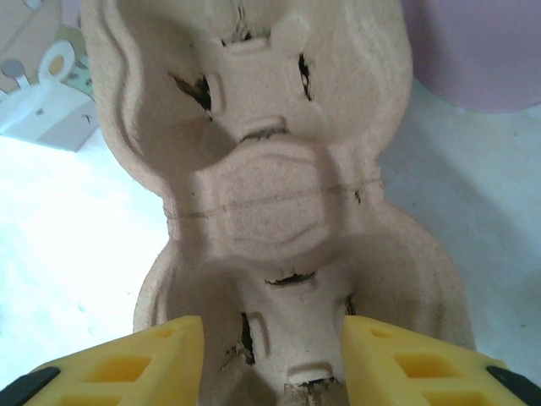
**Could you tell me how far apart the point at (x=261, y=309) and the point at (x=21, y=214) really are?**
161mm

**Now find how far the point at (x=36, y=94) is from the point at (x=355, y=86).**
132mm

**Estimate the camera's range to the point at (x=36, y=94).**
140mm

**what depth is the point at (x=236, y=187) at**
104mm

**Where along the depth axis is the point at (x=95, y=249), counting from the camera?**
192mm

**The point at (x=355, y=86) — depth?**
116mm

**depth from camera for the point at (x=122, y=197)**
191mm

**How far does the camera sit from the point at (x=261, y=309)?**
134mm

